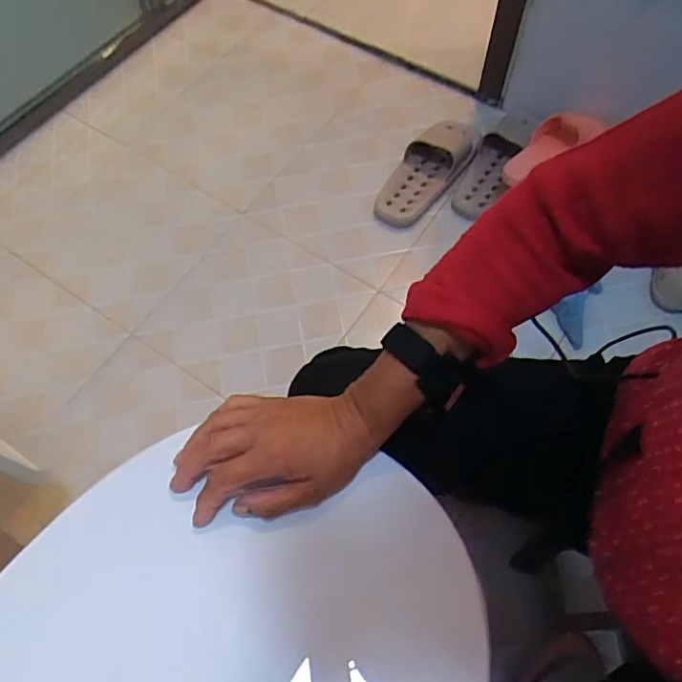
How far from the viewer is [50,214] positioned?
113.9 centimetres

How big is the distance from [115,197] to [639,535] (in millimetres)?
1094

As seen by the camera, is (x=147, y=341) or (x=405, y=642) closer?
(x=405, y=642)

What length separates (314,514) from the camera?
0.426 metres

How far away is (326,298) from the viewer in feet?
3.318

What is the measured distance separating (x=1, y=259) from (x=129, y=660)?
92.5 cm

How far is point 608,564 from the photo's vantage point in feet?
1.476

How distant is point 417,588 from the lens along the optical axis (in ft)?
1.370

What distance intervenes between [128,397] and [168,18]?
95.7 centimetres

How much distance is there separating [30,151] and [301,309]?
0.700 m

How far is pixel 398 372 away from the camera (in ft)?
1.363

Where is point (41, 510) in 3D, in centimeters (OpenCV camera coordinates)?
(-43.4, 24.5, 82.8)

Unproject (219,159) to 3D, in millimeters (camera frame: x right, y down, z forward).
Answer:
(-245, -365, 1152)

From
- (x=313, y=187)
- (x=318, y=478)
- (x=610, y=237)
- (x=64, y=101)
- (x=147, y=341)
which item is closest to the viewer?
(x=610, y=237)

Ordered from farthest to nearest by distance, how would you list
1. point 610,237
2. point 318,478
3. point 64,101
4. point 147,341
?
point 64,101, point 147,341, point 318,478, point 610,237

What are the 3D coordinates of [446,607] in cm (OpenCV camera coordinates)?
(7.6, 19.3, 41.3)

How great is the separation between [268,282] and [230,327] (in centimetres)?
10.9

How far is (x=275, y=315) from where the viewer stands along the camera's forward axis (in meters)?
0.994

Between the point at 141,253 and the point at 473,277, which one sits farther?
the point at 141,253

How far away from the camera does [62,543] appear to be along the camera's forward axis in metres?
0.403

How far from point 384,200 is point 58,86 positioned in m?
0.788

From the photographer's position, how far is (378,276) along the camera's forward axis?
103.5 centimetres
